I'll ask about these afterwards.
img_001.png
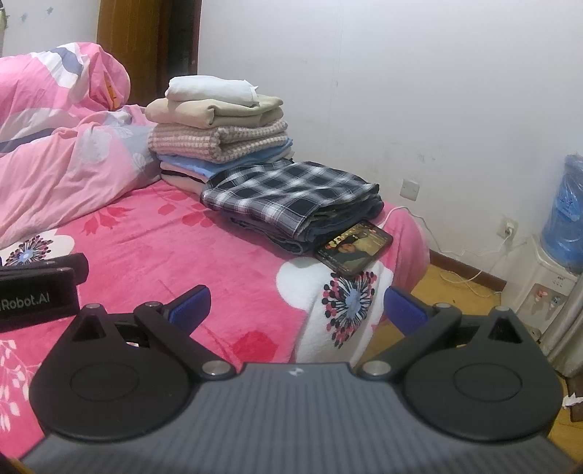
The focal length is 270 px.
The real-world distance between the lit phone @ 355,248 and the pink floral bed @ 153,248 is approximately thirty-four centimetres.
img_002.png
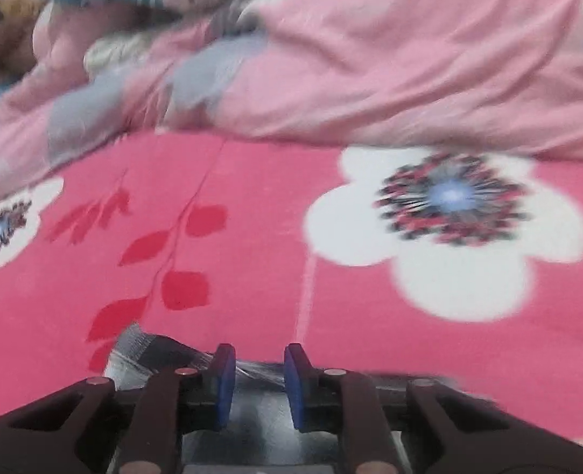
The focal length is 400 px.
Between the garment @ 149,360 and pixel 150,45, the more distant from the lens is pixel 150,45.
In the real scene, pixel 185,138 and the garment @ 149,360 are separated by forty-one centimetres, point to point.
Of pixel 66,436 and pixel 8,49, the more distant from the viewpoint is pixel 8,49.
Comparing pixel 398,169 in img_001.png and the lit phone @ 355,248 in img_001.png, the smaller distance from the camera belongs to the lit phone @ 355,248 in img_001.png.
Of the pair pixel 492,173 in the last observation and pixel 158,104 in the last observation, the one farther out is pixel 158,104 in the last observation.
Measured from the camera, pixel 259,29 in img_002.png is fifty-six centimetres away.
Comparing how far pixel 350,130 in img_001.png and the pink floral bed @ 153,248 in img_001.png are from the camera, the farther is pixel 350,130 in img_001.png.
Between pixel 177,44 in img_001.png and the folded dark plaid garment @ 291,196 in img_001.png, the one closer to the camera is the folded dark plaid garment @ 291,196 in img_001.png.
